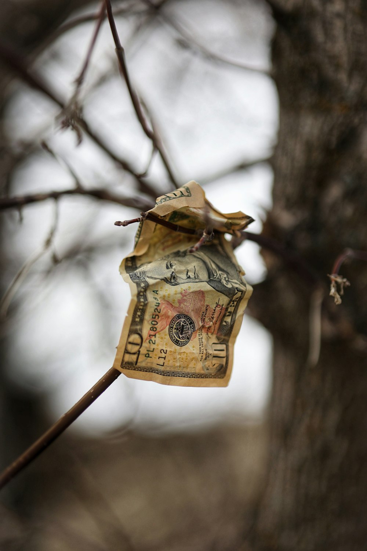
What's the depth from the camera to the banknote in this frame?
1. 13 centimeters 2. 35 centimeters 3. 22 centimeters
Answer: 3.
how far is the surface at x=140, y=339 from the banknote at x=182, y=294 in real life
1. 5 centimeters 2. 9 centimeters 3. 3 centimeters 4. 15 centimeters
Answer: 3.
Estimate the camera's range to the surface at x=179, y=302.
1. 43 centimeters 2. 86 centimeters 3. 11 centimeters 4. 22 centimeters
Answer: 4.
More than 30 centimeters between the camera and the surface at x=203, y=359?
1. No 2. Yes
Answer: 1.
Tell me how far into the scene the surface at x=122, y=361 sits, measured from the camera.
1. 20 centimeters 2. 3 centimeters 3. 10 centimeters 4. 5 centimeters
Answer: 1.
